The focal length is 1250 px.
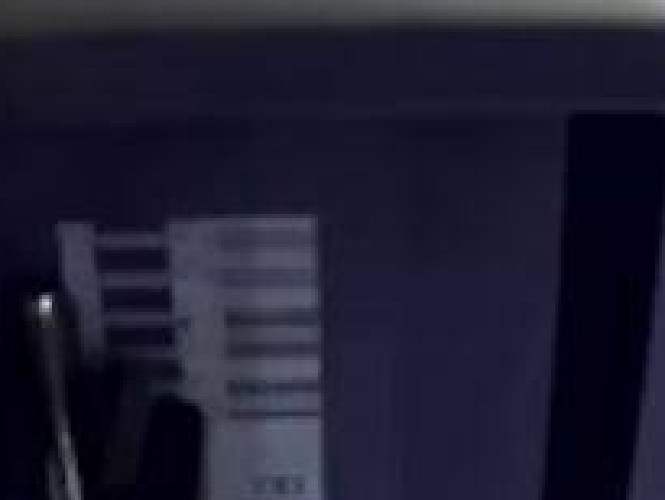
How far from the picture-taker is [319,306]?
175 mm

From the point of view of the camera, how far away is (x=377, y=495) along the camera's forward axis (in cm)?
19.0

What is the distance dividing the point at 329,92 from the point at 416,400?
0.196 feet

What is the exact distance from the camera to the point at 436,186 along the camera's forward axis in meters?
0.168

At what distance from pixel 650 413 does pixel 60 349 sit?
0.081 m

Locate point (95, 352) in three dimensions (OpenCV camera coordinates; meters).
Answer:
(-0.034, 0.015, 0.178)

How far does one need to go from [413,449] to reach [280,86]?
2.70 inches

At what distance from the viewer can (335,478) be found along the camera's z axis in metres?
0.189

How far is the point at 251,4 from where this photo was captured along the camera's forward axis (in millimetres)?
163

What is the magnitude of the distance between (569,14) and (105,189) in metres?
0.067

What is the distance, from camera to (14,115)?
0.140 metres

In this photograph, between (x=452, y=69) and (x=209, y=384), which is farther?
(x=209, y=384)

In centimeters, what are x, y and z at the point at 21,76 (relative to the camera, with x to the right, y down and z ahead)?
(-3.9, -2.2, 15.1)

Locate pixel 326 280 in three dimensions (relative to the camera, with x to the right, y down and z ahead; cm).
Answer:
(-0.1, 0.4, 17.4)

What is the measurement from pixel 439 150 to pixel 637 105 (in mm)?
35

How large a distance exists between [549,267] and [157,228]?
0.055 m

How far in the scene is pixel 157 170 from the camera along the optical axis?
166 mm

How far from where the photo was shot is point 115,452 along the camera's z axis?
0.525 feet

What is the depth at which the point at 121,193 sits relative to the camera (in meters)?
0.168
